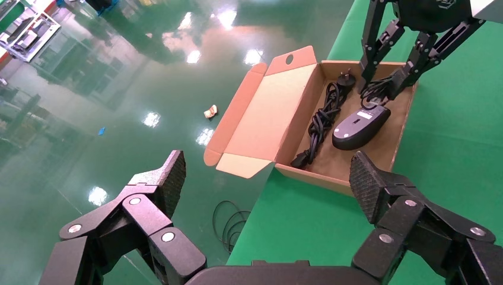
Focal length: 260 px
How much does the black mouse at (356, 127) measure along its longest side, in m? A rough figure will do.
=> close to 0.10m
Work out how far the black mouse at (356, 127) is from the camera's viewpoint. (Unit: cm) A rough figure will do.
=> About 42cm.
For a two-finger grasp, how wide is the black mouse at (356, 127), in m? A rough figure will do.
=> Just about 0.05m.
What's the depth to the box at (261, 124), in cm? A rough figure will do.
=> The depth is 54cm.
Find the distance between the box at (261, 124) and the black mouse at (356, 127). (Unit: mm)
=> Somewhere around 195mm.
